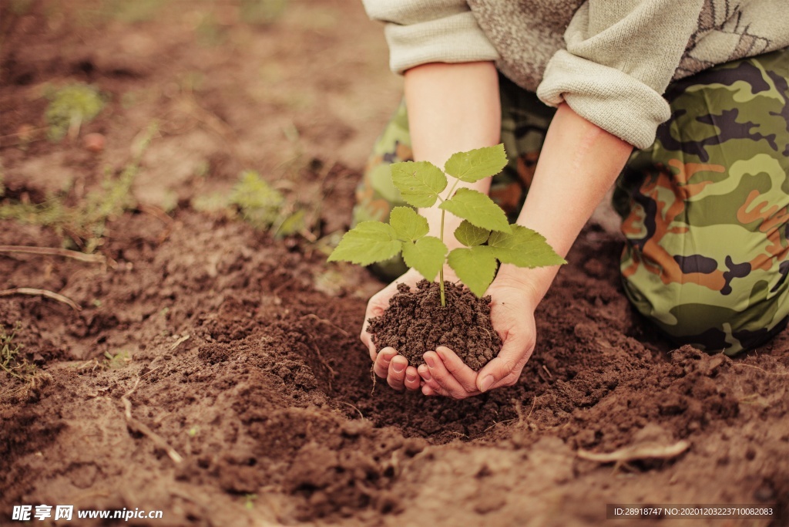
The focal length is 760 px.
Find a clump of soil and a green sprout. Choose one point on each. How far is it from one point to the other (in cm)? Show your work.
Clump of soil: pixel (438, 324), depth ≈ 63.0 cm
Green sprout: pixel (470, 232), depth ≈ 60.2 cm
Difference across the image ≈ 7.8 cm
Depth difference = 63.0 - 60.2 = 2.8 cm
Straight-line distance = √(difference across the image² + depth difference²) = √(7.8² + 2.8²) = 8.3 cm
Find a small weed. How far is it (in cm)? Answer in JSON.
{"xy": [257, 206], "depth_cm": 91.2}
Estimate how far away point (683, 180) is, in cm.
74.8
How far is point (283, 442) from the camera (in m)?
0.591
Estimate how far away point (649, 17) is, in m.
0.625
